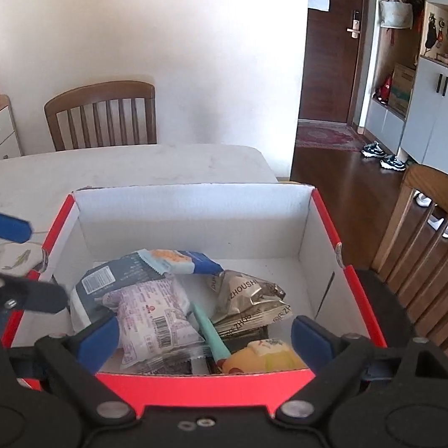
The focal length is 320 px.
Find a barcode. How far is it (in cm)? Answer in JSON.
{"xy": [100, 278], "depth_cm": 30.2}
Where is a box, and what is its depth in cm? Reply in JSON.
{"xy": [403, 75], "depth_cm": 181.5}
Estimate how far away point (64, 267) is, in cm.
29.7
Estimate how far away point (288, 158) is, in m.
1.36
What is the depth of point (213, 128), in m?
1.27
